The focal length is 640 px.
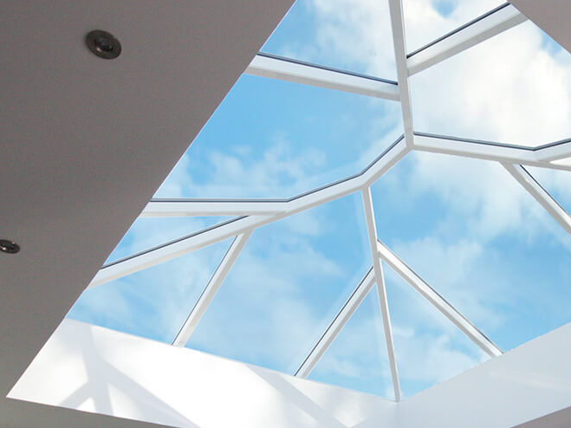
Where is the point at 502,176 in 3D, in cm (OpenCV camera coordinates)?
(157, -27, 447)

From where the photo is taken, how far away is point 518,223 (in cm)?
472

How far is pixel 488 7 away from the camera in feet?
10.5

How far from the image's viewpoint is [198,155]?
168 inches

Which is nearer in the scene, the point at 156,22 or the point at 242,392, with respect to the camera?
the point at 156,22

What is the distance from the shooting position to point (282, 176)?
183 inches

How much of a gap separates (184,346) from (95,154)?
3.34m

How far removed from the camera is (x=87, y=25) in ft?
7.07

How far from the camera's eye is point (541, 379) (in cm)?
505

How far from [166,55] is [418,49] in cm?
183

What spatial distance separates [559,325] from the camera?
5.10 meters

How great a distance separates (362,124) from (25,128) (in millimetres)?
2346

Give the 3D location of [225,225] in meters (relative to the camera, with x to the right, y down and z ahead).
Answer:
(-0.42, 0.10, 4.97)

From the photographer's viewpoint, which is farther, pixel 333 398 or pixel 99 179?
pixel 333 398

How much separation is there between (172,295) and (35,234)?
234cm

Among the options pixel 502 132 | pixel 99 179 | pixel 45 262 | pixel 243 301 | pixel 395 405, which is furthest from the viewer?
pixel 395 405

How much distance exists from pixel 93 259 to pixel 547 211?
3.08 m

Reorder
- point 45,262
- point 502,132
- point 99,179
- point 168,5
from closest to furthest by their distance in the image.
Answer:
1. point 168,5
2. point 99,179
3. point 45,262
4. point 502,132

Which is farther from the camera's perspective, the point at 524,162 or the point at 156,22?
the point at 524,162

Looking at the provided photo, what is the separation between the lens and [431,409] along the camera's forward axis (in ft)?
20.0

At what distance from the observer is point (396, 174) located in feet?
15.8

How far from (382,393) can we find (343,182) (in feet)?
9.05

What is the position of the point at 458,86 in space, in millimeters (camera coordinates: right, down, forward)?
(1058, -770, 3835)
